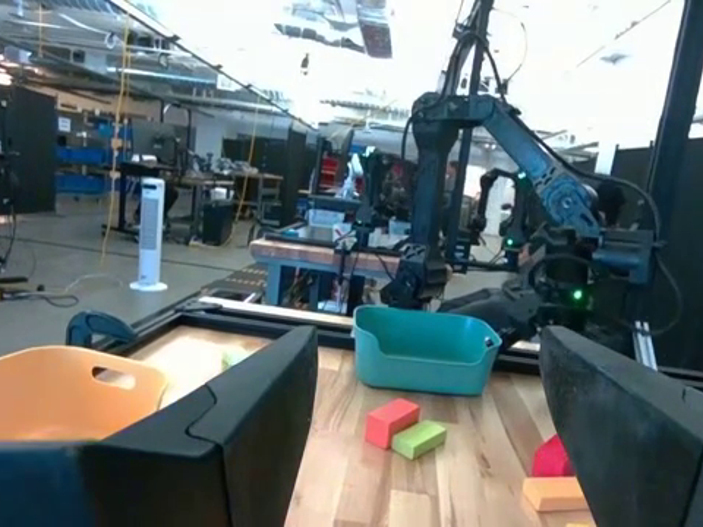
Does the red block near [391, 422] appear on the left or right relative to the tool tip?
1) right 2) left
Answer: 2
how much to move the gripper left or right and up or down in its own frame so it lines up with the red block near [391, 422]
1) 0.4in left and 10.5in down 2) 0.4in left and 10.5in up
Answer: 1
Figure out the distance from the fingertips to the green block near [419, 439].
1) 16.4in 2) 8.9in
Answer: 1
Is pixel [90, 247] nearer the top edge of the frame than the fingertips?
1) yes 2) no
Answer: 1
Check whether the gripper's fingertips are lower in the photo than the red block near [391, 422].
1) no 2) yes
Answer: 1
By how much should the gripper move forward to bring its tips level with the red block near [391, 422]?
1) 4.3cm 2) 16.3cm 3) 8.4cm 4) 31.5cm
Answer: 4
